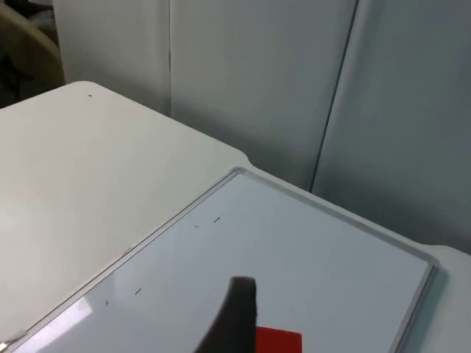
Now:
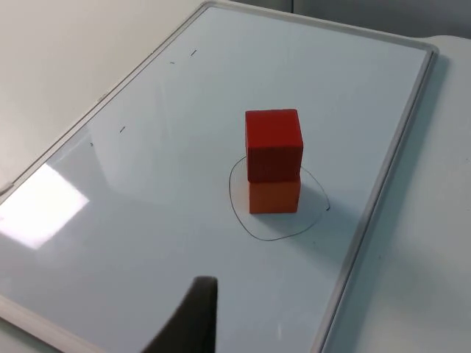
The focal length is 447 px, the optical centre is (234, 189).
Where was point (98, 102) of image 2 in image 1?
[123, 256]
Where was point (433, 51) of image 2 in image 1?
[434, 265]
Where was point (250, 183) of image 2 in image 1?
out of view
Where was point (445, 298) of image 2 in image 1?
out of view
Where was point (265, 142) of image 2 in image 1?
out of view
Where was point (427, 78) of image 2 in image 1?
[425, 292]
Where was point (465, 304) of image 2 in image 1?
out of view
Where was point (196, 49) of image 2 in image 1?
[220, 216]
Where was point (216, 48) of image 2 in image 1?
[238, 218]
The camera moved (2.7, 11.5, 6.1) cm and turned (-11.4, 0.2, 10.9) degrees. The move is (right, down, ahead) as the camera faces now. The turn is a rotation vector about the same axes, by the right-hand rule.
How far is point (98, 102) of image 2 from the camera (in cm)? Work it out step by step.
Match in image 1: (123, 256)
Lens distortion: small
With the camera's turn undone = (123, 256) rotated by (11.4, -0.2, -10.9) degrees = (129, 187)
Shift in y = 187 - 102 = 85 px
Pixels from centre = 187 - 189 = -2 px
Depth = (focal length * move down - pixels from centre * move ahead) / shift = (447 * 11.5 - (-2) * 6.1) / 85 = (5140.5 - (-12.2)) / 85 = 5152.7 / 85 = 60.6 cm
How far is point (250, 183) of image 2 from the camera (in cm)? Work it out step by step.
Match in image 1: out of view, so can't triangulate
Depth by eye ~ 43.4 cm
